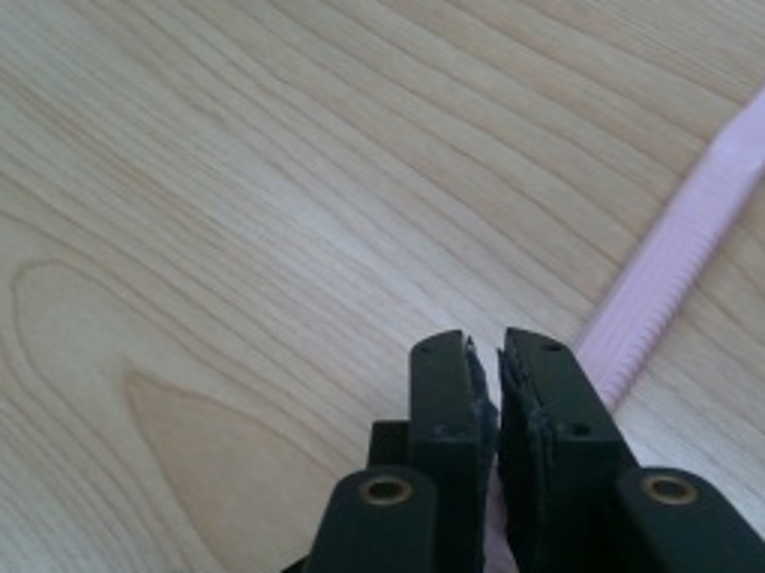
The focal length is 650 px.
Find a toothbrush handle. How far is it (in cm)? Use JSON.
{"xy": [622, 337], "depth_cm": 12.6}
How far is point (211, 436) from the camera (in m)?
0.13
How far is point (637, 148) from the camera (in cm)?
14.4
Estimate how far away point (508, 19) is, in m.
0.17
